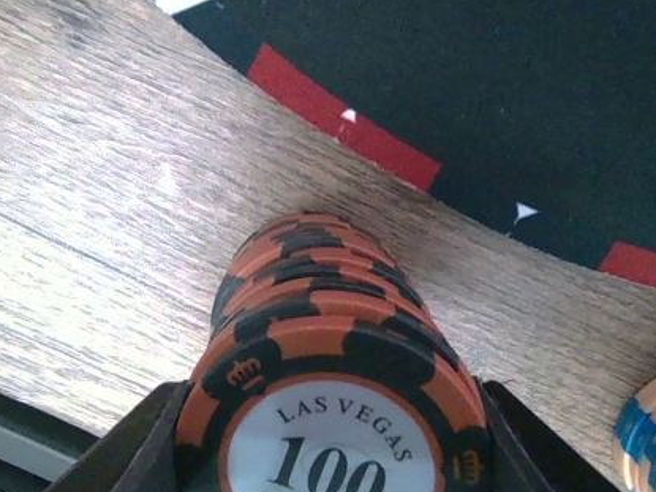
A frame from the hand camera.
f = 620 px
The point at column 433, row 302 has a depth from the camera of 13.9 cm.
The point at column 125, row 29 has a depth from the camera of 12.2 cm.
The distance between the lens and the point at column 524, row 242 is 13.3 cm.
